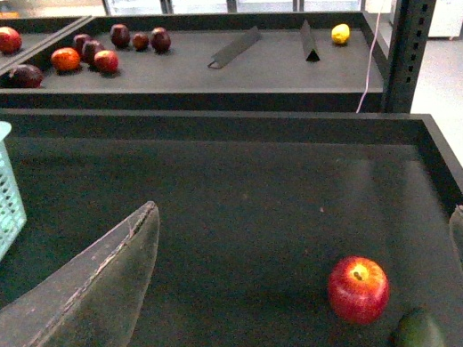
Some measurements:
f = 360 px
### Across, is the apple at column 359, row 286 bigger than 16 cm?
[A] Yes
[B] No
B

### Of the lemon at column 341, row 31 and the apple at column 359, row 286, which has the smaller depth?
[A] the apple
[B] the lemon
A

